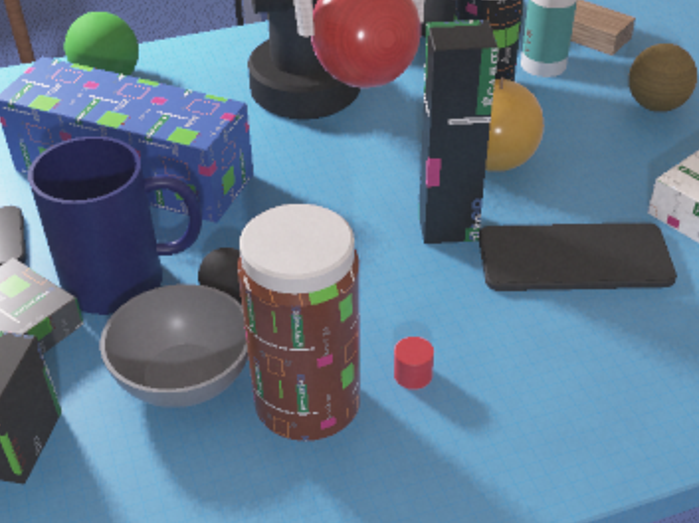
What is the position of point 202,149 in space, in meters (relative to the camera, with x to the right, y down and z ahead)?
(-0.111, -0.084, 0.787)

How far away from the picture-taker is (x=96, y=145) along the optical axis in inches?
29.38

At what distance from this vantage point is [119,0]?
8.115 feet

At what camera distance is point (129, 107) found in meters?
0.828

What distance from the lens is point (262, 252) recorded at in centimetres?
58.1

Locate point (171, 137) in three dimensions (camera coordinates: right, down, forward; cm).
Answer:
(-13.7, -9.4, 79.8)

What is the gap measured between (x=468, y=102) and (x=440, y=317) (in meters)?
0.156

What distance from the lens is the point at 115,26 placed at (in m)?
0.948

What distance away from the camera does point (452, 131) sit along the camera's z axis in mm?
741

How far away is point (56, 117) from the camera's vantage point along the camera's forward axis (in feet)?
2.710

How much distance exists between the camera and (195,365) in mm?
713
